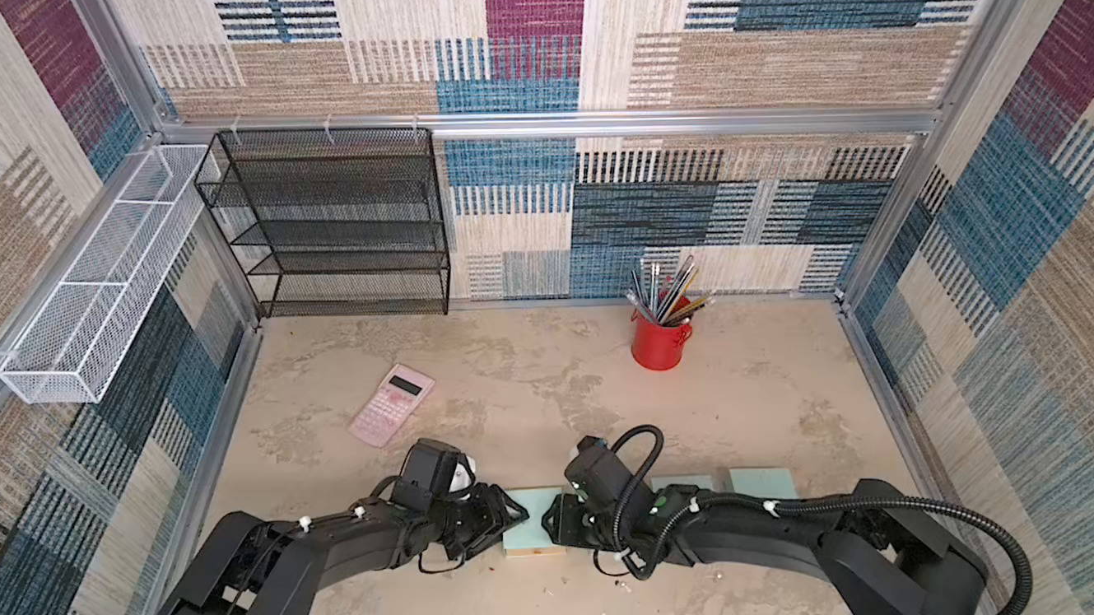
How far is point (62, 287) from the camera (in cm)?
72.0
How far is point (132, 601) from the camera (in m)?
0.89
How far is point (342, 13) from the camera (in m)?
0.84
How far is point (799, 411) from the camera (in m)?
1.07
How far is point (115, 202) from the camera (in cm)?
82.4
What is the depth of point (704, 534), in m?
0.61
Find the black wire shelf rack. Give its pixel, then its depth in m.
(320, 216), 1.101 m
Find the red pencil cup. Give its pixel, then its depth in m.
(657, 347), 1.112 m
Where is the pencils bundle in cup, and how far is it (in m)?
(667, 302), 1.090 m
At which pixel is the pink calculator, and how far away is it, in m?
(402, 390), 1.081 m
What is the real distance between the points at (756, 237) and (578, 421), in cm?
49.1
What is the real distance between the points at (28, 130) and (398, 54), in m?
0.46
